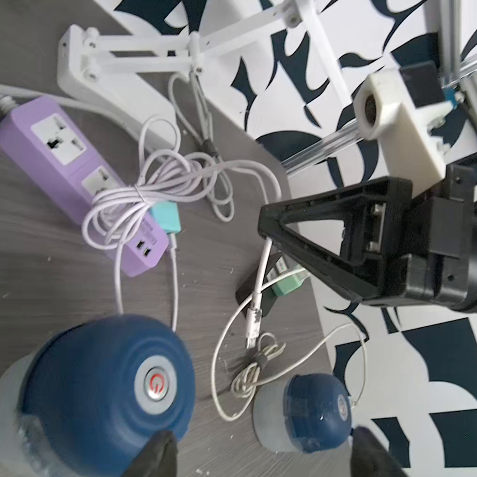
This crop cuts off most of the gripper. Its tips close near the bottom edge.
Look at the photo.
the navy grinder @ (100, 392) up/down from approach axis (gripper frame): 28mm down
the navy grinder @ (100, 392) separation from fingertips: 92mm
